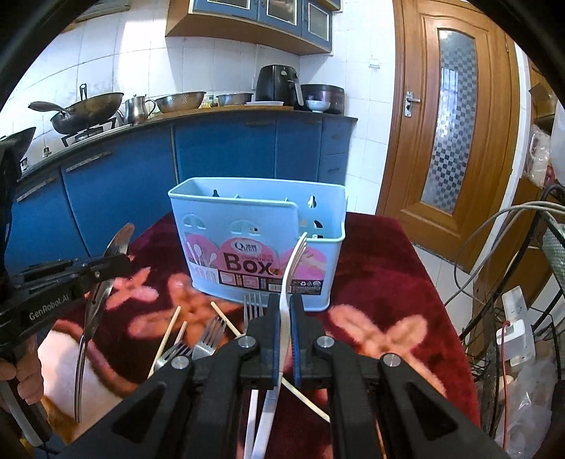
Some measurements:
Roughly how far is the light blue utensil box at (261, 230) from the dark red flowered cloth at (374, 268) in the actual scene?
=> ~217 mm
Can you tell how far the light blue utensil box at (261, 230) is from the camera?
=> ~206 mm
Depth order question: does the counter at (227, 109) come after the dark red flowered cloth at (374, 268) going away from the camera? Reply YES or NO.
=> YES
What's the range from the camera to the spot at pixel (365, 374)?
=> ~60 mm
